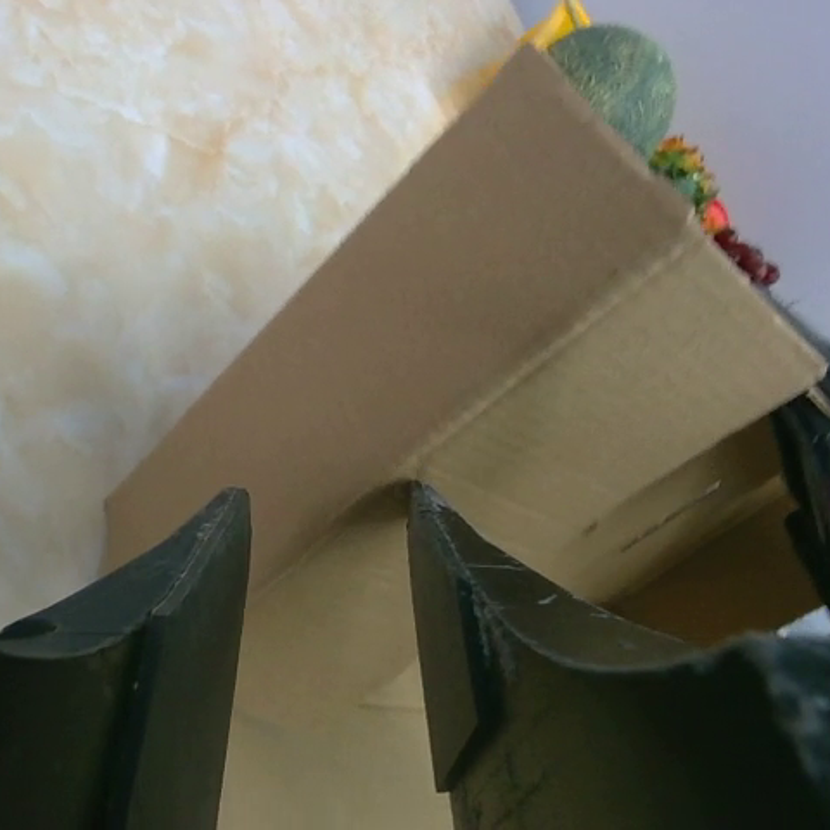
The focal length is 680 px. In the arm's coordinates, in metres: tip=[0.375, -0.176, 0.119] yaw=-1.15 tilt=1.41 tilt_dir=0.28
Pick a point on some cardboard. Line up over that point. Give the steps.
Cardboard: at (529, 338)
Where the gripper would land: (326, 503)
Error right in the image: about 0.005 m
Error up in the image: about 0.019 m
Image right, in the arm's axes = (cos(yaw), sin(yaw)) = (cos(-1.15), sin(-1.15)) = (0.408, -0.913)
Image up, in the arm's axes = (-sin(yaw), cos(yaw)) = (0.913, 0.408)
Move = error right * image right + error up * image up = 0.005 * (0.408, -0.913) + 0.019 * (0.913, 0.408) = (0.019, 0.003) m
Target = tip + move = (0.375, -0.176) + (0.019, 0.003) = (0.394, -0.173) m
Distance to move = sqrt(0.019^2 + 0.003^2) = 0.019 m
Lined up before the move (within 0.02 m)? 0.019 < 0.02, so yes
